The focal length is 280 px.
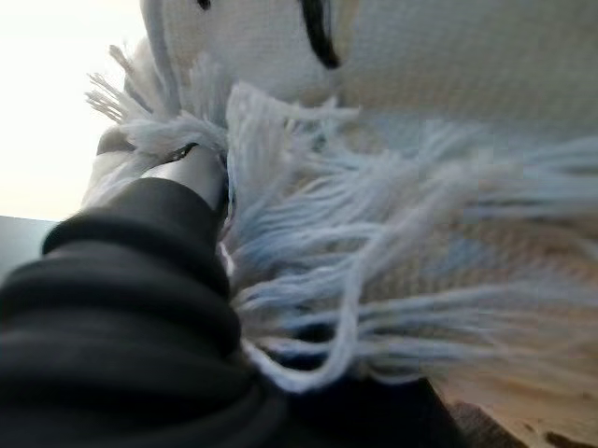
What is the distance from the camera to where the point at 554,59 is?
52mm

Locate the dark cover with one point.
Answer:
(122, 308)
